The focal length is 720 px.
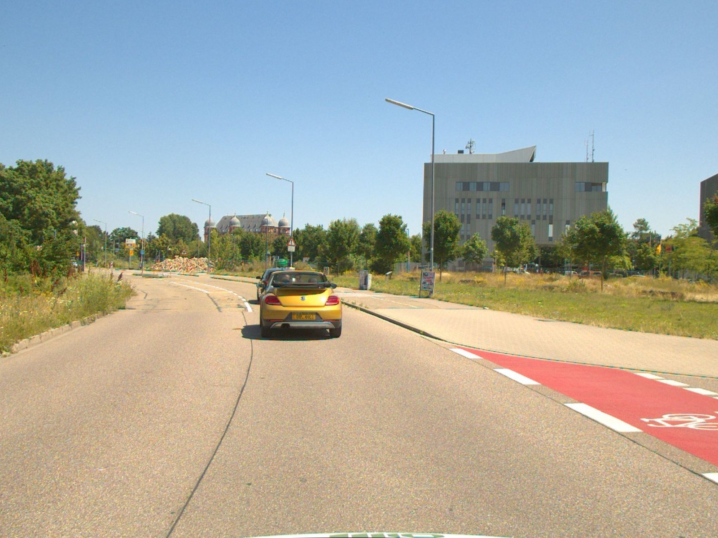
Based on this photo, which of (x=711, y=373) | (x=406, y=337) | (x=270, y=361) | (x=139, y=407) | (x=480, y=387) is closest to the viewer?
(x=139, y=407)

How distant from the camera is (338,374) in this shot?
35.7 ft

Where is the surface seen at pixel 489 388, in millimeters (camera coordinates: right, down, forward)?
(1729, 1514, 9660)

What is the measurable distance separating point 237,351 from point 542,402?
6.59 metres

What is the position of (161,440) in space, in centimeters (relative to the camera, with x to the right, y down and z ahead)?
(-178, 147, 651)

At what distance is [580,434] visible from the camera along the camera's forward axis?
6.92 meters

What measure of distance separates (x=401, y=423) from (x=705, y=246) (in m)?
77.7

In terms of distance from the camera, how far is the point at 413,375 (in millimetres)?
10636

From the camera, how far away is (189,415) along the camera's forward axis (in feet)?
25.2

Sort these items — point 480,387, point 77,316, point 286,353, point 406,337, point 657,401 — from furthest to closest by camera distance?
point 77,316
point 406,337
point 286,353
point 480,387
point 657,401

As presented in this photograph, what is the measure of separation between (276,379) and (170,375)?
1.60 m

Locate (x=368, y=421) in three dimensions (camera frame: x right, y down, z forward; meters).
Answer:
(0.10, 1.49, 7.46)

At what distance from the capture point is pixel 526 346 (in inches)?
571

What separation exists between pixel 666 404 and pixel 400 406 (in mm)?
3063

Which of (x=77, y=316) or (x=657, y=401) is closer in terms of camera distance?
(x=657, y=401)

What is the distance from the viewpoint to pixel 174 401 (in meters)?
8.61

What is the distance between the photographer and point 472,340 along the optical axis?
1569 centimetres

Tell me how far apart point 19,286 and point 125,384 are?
1454cm

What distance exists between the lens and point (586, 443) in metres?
6.63

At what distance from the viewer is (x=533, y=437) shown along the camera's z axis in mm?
6745

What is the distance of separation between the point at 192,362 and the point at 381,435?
5.90 meters

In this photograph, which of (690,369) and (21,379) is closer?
(21,379)

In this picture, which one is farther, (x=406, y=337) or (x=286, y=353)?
(x=406, y=337)
